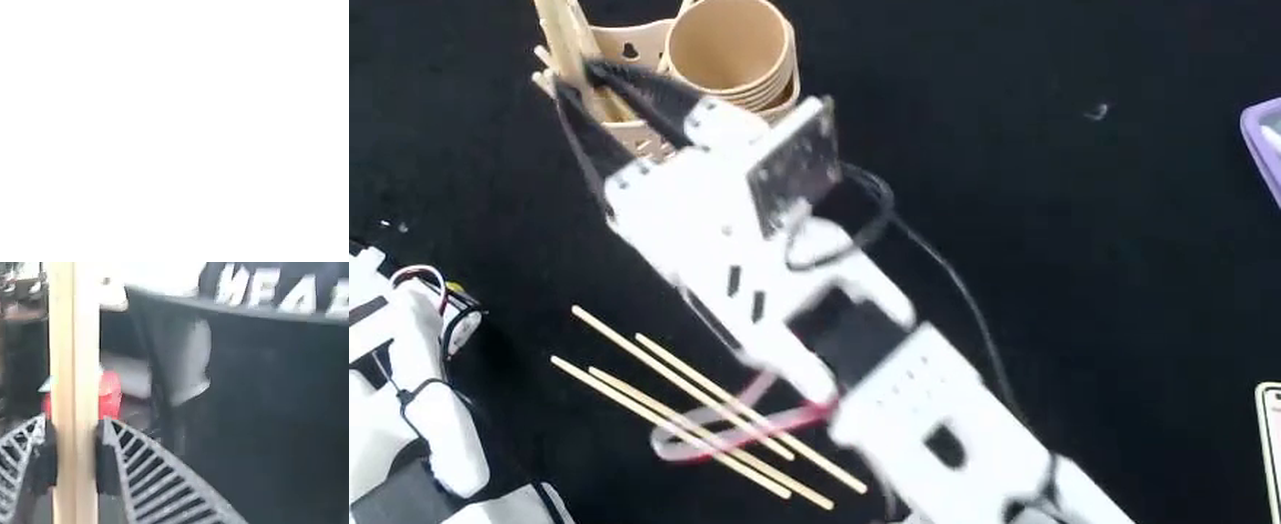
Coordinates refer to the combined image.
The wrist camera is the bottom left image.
Operator: Depth check: which is nearer the camera, the spot at (12, 453) or the spot at (215, 417)?
Robot: spot at (12, 453)
Operator: How far away from the viewer does the spot at (231, 386) sit in cm? Just the number.
Robot: 76.5
Operator: Tell me how far into the scene the spot at (211, 414) sits, measured from the camera. In cm, please. Just the number.
Robot: 81.2
Operator: How far does the spot at (254, 364) lie from the point of view of this shot in cm? Just the number.
Robot: 72.5
